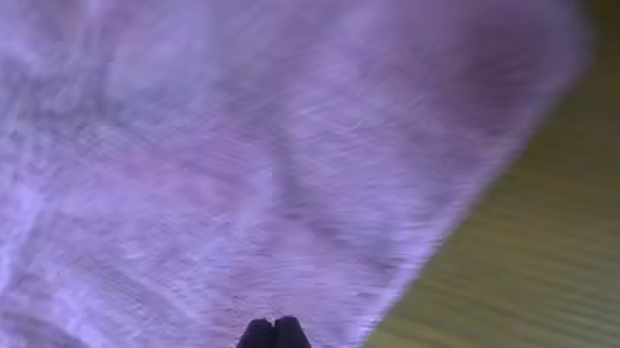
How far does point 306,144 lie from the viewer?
0.556ft

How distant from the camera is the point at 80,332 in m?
0.194

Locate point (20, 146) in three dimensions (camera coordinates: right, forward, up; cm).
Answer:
(-12.5, 17.4, 1.2)

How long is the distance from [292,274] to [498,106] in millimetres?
102

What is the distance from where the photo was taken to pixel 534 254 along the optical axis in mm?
175

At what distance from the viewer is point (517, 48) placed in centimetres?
15.9

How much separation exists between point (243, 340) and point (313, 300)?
109mm

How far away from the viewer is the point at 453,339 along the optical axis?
18.5 centimetres

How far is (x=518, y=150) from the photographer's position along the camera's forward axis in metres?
0.167

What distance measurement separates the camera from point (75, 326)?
19.3 cm

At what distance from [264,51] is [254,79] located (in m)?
0.011

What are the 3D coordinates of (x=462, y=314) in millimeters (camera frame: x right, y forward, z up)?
(63, 182, -58)

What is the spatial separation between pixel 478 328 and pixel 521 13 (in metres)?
0.122

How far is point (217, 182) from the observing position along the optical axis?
6.87 inches

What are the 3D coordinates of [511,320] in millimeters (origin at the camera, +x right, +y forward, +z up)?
(82, 182, -60)

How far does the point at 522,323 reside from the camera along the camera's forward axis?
0.182 metres

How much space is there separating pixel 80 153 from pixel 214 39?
0.246ft

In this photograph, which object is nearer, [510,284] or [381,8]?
[381,8]

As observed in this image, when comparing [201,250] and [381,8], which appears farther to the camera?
[201,250]
